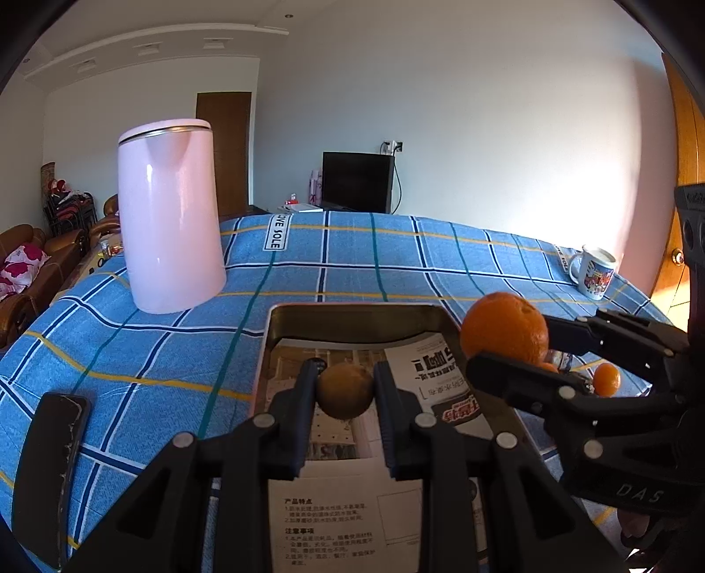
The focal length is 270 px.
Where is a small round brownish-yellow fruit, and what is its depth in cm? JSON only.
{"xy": [344, 391], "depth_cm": 10.5}
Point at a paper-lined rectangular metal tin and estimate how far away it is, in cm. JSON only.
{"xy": [353, 313], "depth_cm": 22.6}
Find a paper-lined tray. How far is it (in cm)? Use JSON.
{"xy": [282, 326], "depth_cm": 22.6}
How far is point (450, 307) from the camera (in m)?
0.318
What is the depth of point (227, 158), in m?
3.507
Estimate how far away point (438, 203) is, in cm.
148.8
